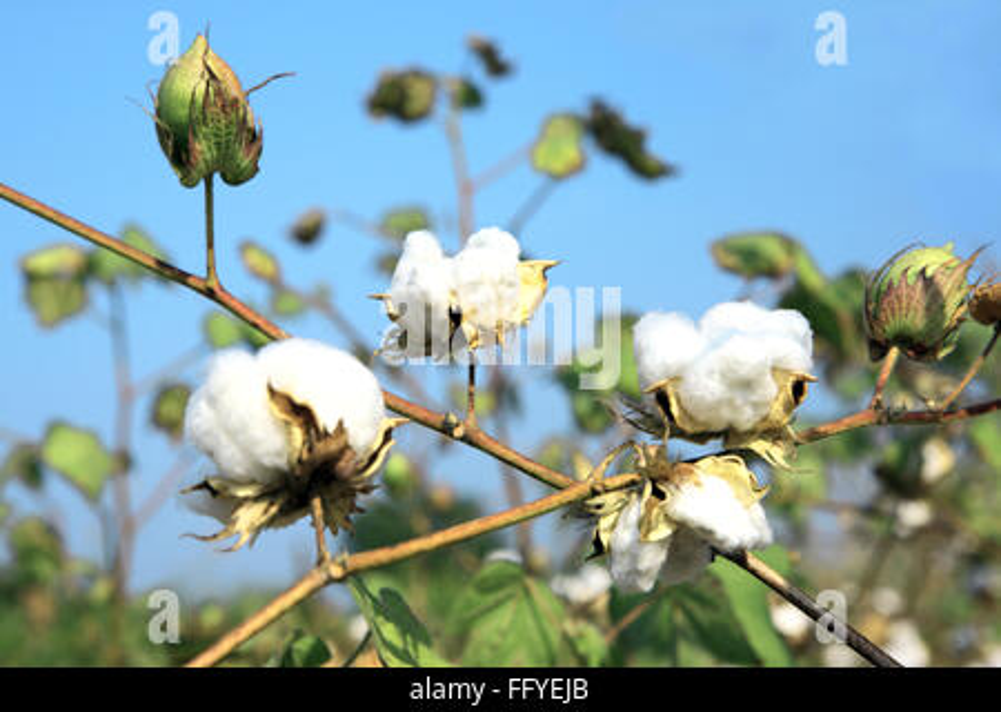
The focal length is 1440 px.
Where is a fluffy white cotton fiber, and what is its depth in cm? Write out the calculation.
Position in the image: (252, 414)
Edges: (185, 428), (377, 381)
Size in pixels = √((377 - 185)² + (428 - 381)²) = 198 px
True size ≈ 5.6 cm
Depth = focal length · true size / size in pixels = 1440 · 5.6 / 198 = 40.7 cm
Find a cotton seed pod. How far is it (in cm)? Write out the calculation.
Position in the image: (205, 119)
Edges: (185, 52), (225, 181)
Size in pixels = √((225 - 185)² + (181 - 52)²) = 135 px
True size ≈ 4.6 cm
Depth = focal length · true size / size in pixels = 1440 · 4.6 / 135 = 49.1 cm
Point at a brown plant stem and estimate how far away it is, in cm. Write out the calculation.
Position in the image: (388, 559)
Edges: (187, 666), (632, 475)
Size in pixels = √((632 - 187)² + (666 - 475)²) = 484 px
True size ≈ 13.3 cm
Depth = focal length · true size / size in pixels = 1440 · 13.3 / 484 = 39.6 cm
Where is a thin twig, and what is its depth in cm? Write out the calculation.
Position in the image: (810, 608)
Edges: (717, 552), (899, 666)
Size in pixels = √((899 - 717)² + (666 - 552)²) = 215 px
True size ≈ 6.5 cm
Depth = focal length · true size / size in pixels = 1440 · 6.5 / 215 = 43.5 cm
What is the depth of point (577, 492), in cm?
44.0
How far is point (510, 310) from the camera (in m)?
0.47
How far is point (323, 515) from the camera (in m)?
0.42
